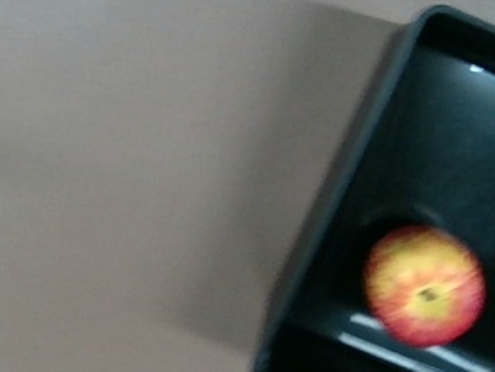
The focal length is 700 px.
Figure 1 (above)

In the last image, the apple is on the right.
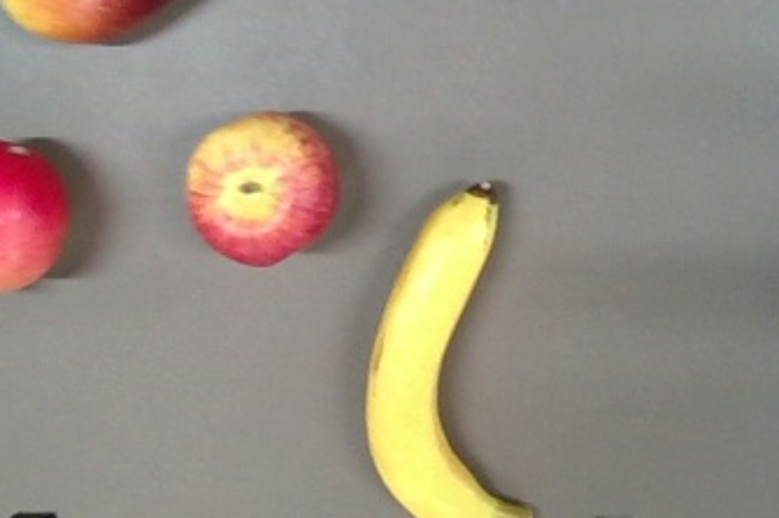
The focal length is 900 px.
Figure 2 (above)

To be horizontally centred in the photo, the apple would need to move right.
